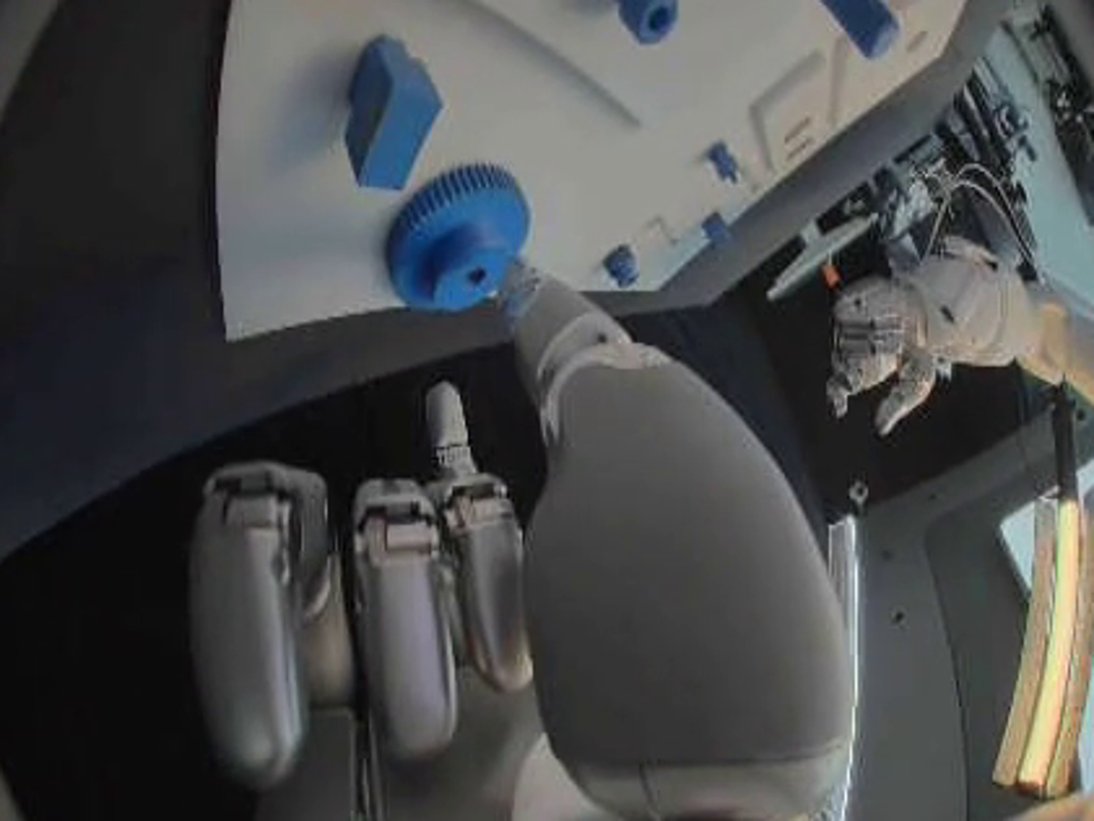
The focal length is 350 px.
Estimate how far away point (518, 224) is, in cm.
12.7
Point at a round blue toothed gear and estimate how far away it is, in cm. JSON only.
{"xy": [458, 237], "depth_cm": 11.2}
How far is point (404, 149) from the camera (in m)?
0.06
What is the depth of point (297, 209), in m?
0.08
